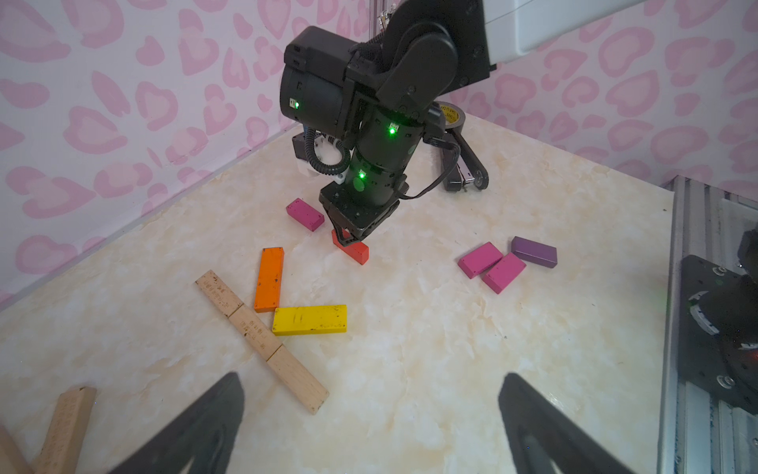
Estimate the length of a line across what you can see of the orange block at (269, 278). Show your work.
Actual size ≈ 8.7 cm
Opposite edges: (266, 311), (272, 248)
Apparent size = √((272 − 266)² + (311 − 248)²) = 63 px
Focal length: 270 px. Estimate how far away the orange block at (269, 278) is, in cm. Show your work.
Depth = focal length × actual size ÷ apparent size = 270 × 8.7 ÷ 63 = 37.3 cm
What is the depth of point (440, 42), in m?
0.145
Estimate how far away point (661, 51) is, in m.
0.448
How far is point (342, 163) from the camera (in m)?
0.252
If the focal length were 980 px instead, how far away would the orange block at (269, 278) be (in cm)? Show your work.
Depth = focal length × actual size ÷ apparent size = 980 × 8.7 ÷ 63 = 135.3 cm
